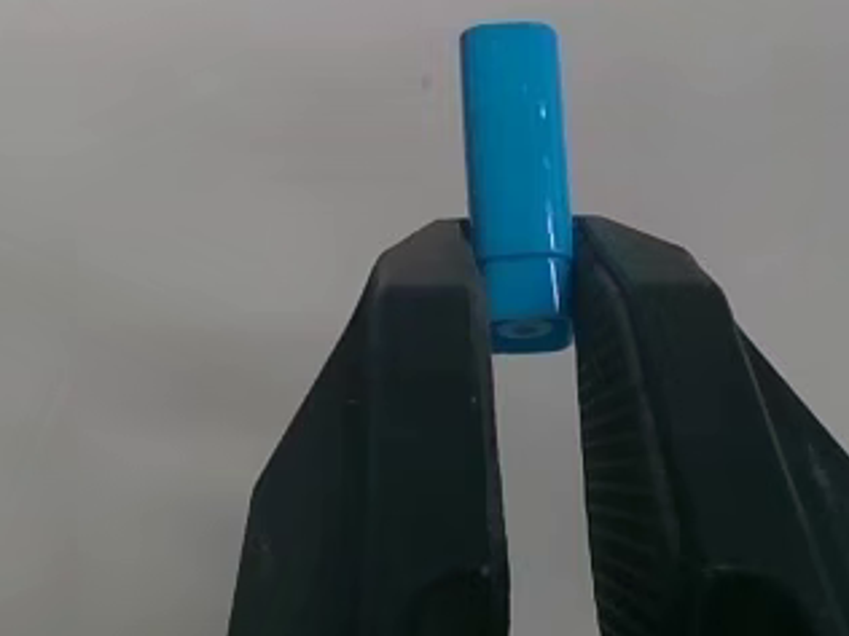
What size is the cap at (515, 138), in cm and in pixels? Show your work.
Actual span ≈ 3.3 cm
Endpoints: (509, 22), (527, 351)
Span in the image = √((527 - 509)² + (351 - 22)²) = 329 px
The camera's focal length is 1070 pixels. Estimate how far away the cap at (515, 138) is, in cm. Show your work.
Distance from the camera = focal length · actual span / span in the image = 1070 · 3.3 / 329 = 10.7 cm
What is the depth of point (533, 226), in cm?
9.6
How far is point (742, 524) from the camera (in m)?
0.061
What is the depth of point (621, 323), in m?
0.078
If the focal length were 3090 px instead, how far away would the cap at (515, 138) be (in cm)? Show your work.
Distance from the camera = focal length · actual span / span in the image = 3090 · 3.3 / 329 = 31.0 cm
